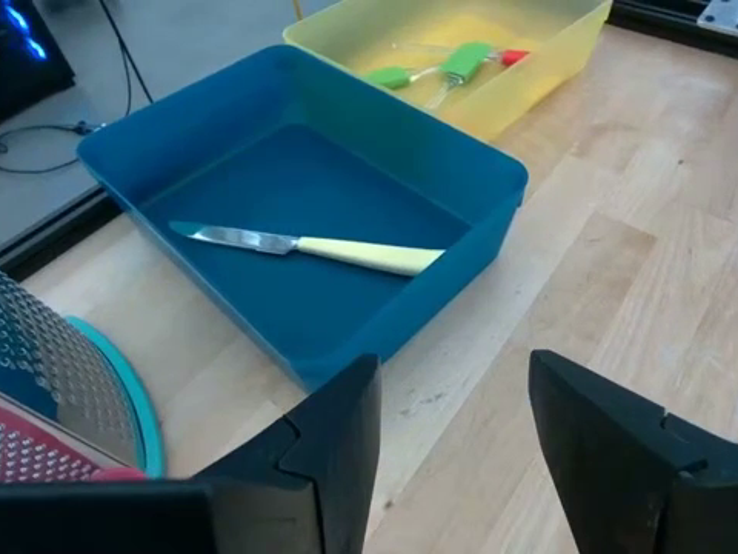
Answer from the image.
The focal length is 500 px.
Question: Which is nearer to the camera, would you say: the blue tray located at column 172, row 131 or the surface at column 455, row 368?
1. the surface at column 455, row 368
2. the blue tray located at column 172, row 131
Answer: 1

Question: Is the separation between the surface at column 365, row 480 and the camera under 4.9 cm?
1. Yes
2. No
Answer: 2

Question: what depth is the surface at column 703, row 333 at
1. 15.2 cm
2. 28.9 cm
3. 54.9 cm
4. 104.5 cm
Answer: 2

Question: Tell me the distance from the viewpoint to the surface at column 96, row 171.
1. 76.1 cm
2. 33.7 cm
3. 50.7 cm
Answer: 2

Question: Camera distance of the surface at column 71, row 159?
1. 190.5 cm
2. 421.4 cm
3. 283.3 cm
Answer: 1

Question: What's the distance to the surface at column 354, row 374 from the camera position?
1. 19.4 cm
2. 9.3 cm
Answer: 2

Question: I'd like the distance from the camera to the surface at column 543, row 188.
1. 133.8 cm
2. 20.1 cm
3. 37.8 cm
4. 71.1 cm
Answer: 3

